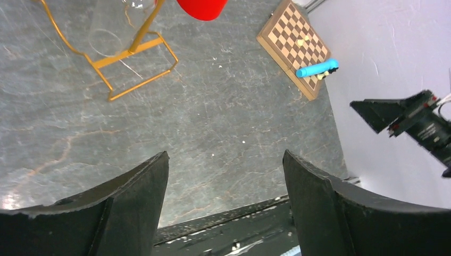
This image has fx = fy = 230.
Determine whether the red cup @ (204, 10) is within 0.1 m of the end-effector fingertips. (Y/N) Answer: N
